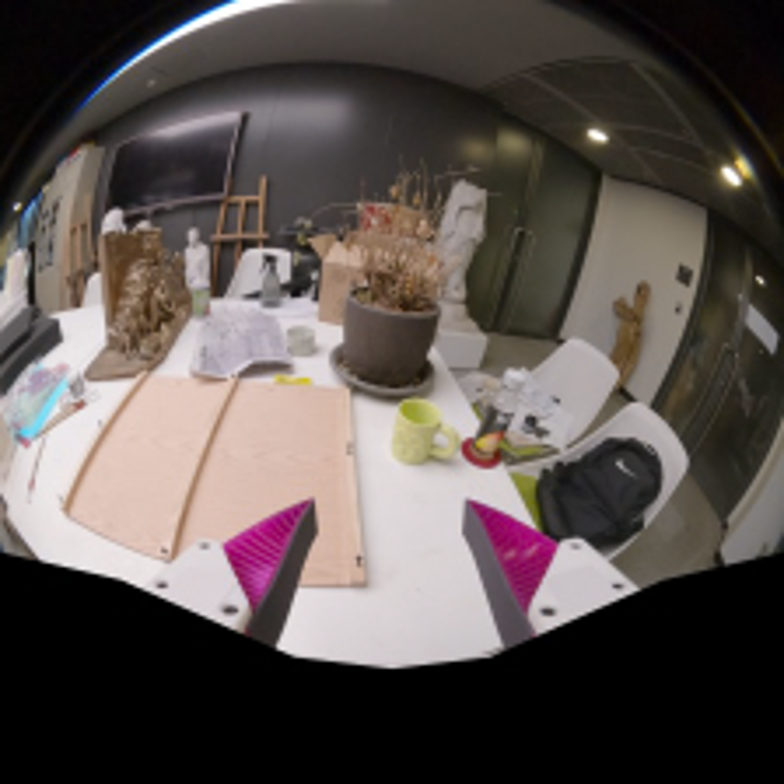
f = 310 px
Input: Let's figure out how wide the green cup at (x=418, y=446) is.
A. 4.4in
B. 7.5in
Output: A. 4.4in
Input: Which is more close to camera, the green cup at (x=418, y=446) or the black bag?
A. the black bag
B. the green cup
Output: B. the green cup
